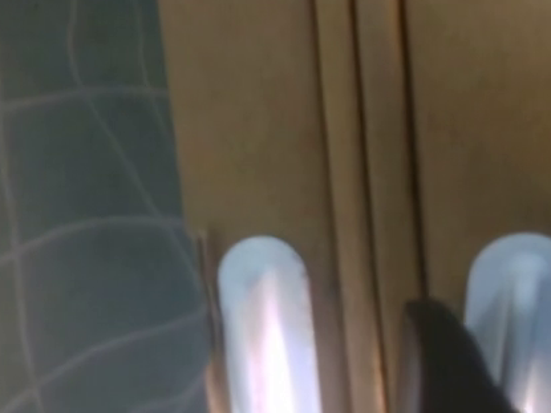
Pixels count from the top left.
The straight-line distance between the surface at 371,51 and the surface at 482,238 is 3 cm.
The photo places the surface at 205,85 at a depth of 12 cm.
The surface at 332,227 lies at a distance from the surface at 229,133 of about 2 cm.
The surface at 296,268 has a depth from the camera of 12 cm.
